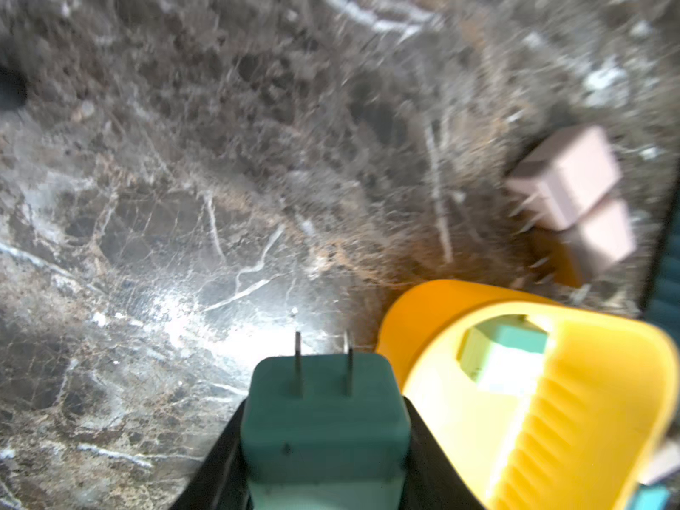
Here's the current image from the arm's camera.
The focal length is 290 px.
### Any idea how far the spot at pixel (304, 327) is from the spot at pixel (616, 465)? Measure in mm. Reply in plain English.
I'd say 202 mm.

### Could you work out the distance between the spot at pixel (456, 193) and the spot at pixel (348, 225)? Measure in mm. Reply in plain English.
Roughly 73 mm in a straight line.

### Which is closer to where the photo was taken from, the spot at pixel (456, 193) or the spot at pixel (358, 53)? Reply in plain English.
The spot at pixel (358, 53) is closer.

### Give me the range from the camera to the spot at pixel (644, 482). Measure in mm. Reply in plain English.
234 mm, roughly.

